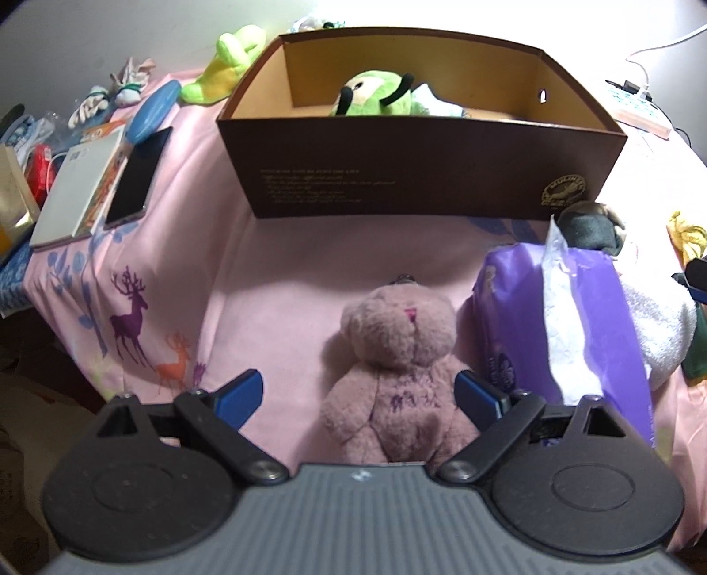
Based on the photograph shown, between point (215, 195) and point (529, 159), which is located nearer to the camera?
point (529, 159)

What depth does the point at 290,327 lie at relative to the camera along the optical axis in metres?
0.236

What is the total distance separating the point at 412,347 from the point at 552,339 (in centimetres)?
7.5

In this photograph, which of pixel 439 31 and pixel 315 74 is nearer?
pixel 439 31

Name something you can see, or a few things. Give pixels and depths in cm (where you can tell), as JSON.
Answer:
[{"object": "pink teddy bear", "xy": [398, 340], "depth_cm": 17.4}, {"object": "purple tissue pack", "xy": [609, 319], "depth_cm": 15.8}, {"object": "phone", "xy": [136, 177], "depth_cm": 34.7}, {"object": "book", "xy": [75, 190]}, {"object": "brown box", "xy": [420, 173], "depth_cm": 23.2}, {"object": "green plush", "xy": [375, 95], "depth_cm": 26.5}]

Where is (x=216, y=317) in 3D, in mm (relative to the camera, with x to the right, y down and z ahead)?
(-121, 19, 249)

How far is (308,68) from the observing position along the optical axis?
13.06 inches

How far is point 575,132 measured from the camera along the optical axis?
0.590 ft

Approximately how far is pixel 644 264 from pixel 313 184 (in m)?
0.340

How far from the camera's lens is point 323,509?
5.0 cm

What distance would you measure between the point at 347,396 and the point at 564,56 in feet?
2.509

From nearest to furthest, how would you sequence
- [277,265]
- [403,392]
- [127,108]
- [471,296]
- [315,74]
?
1. [403,392]
2. [471,296]
3. [277,265]
4. [315,74]
5. [127,108]

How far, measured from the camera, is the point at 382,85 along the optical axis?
0.268 metres

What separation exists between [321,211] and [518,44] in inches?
12.68

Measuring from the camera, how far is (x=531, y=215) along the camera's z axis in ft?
0.890

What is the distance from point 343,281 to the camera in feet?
0.833

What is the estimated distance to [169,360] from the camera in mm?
303

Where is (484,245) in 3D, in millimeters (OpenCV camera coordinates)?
(103, -41, 267)
